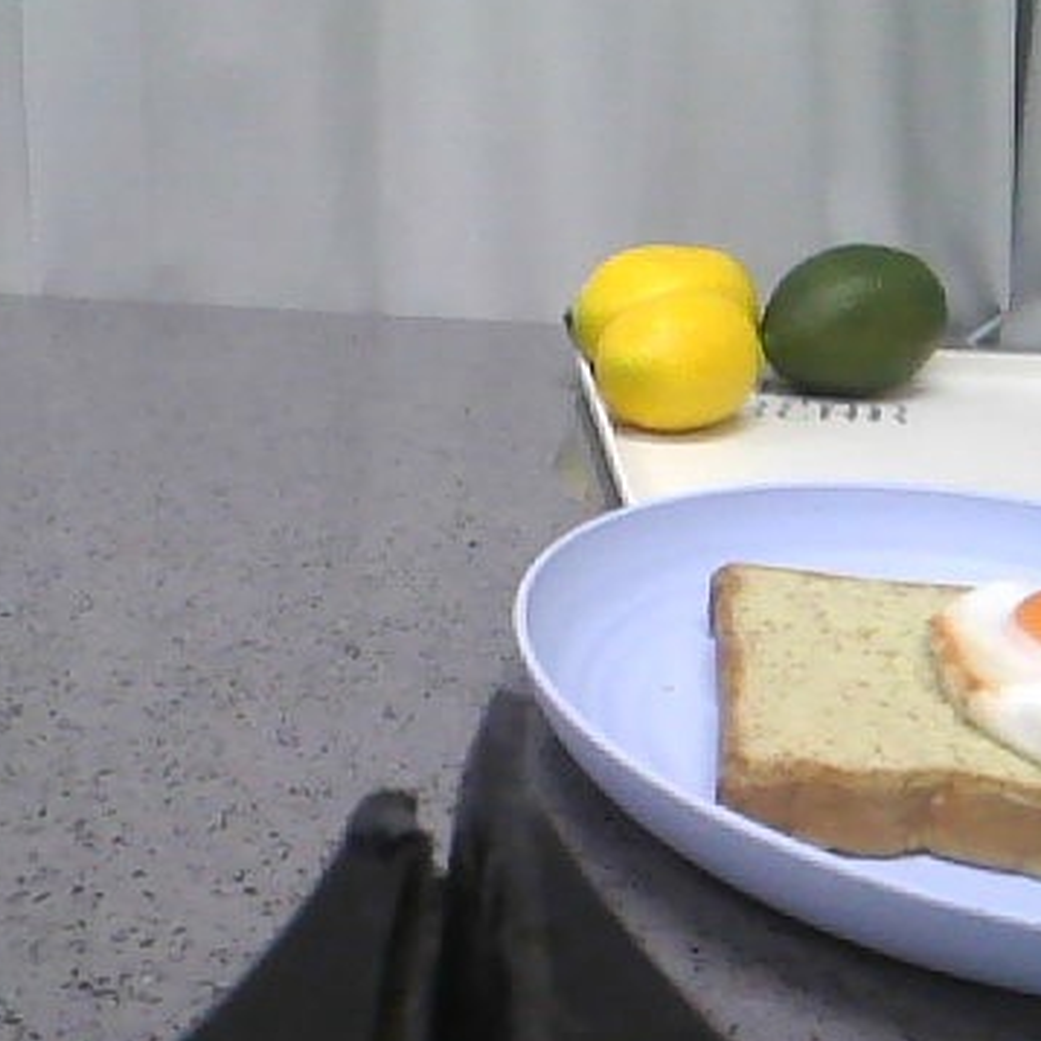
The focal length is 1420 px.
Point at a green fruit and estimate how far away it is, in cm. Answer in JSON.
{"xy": [856, 315], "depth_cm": 61.5}
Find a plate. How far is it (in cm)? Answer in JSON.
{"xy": [612, 600], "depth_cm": 37.8}
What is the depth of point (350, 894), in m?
0.102
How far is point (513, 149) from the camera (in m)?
0.749
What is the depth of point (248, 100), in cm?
73.0
